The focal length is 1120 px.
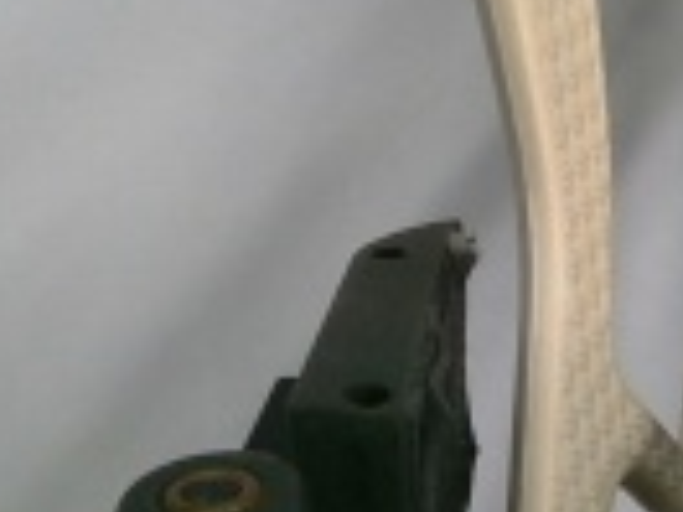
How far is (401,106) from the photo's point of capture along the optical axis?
0.225m

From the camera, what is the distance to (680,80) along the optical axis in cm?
25.5

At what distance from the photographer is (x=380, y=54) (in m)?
0.227

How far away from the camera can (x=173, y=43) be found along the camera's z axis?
21.3cm

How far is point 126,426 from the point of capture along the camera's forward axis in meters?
0.188

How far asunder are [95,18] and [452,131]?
0.225 ft

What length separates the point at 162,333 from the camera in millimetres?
195

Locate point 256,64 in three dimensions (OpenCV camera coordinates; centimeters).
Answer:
(-1.4, -3.5, 21.7)

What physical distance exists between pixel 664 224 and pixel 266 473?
0.591 feet

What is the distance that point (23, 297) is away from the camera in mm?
190

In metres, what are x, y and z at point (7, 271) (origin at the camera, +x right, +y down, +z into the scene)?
(-0.051, 0.003, 0.190)

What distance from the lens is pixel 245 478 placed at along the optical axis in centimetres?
7.8

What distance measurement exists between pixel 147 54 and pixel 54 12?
0.016 meters

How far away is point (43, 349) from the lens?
0.188 m

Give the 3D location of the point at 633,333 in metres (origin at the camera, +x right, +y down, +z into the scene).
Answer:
(0.061, 0.016, 0.227)
